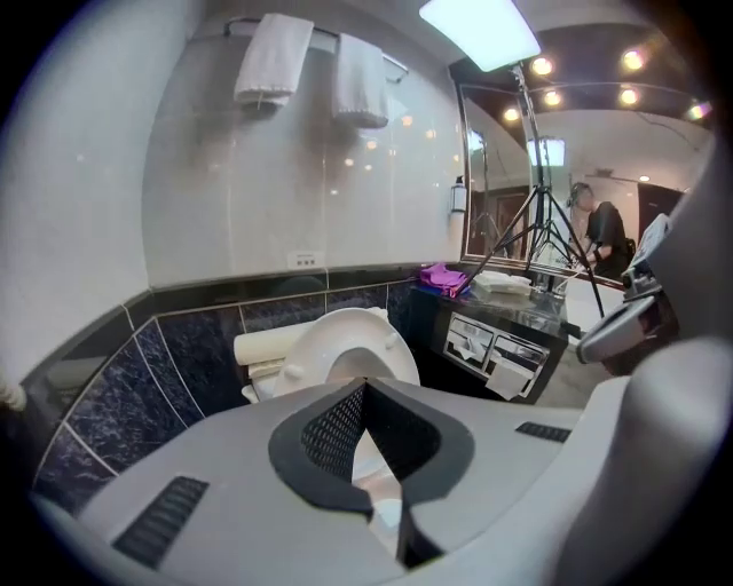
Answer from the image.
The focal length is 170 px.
From the viewpoint, pixel (359, 184) is farther than pixel (328, 337) by approximately 0.139 m.
Of pixel (261, 359) and pixel (357, 221), the one in front from the camera's view is pixel (261, 359).
Of the two, pixel (219, 330) and pixel (388, 224), the one nearest the camera is pixel (219, 330).
In camera coordinates, pixel (245, 279) has a depth of 0.371 m.
The distance from pixel (359, 184) to pixel (328, 337) is 0.421 m.
